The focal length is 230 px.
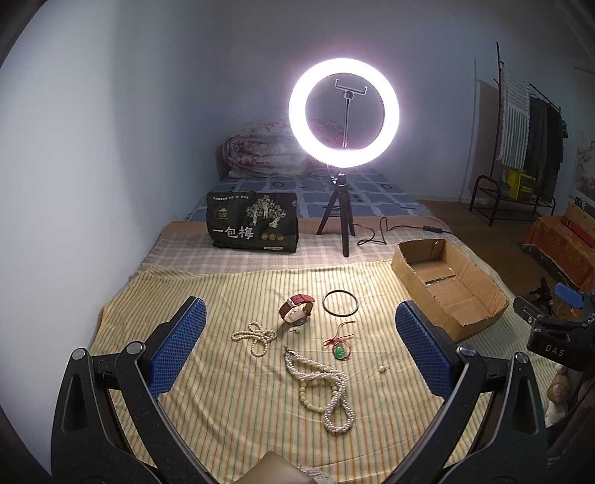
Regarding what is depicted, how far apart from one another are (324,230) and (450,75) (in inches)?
79.13

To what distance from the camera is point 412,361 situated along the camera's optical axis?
0.959 ft

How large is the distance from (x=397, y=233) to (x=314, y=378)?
51.9cm

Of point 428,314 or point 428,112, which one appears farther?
point 428,112

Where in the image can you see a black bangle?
(340,303)

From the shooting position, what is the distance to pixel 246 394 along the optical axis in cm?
25.8

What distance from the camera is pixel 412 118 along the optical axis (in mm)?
1561

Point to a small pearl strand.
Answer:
[256, 337]

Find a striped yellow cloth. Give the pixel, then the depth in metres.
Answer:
(231,402), 0.244 metres

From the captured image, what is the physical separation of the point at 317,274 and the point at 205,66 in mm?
1113

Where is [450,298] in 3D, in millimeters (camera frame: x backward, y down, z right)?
(-400, 136, 326)

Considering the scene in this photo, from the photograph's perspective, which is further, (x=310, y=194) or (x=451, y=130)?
(x=451, y=130)

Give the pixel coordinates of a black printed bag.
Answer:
(253, 223)

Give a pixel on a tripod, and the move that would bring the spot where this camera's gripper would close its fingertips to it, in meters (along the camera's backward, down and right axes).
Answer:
(344, 208), offset (-0.430, -0.101, 0.116)

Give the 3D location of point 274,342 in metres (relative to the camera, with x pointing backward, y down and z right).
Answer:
(-0.344, 0.175, -0.039)

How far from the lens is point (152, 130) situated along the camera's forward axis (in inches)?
20.97

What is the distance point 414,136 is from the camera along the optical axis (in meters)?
1.642

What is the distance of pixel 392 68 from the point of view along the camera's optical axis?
1.348m

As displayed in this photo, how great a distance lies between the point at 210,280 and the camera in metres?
0.462

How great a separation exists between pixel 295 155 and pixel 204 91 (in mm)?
613

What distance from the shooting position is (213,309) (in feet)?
1.299

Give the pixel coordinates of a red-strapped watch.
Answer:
[296,308]

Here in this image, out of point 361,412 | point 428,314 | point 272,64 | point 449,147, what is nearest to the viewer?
point 361,412
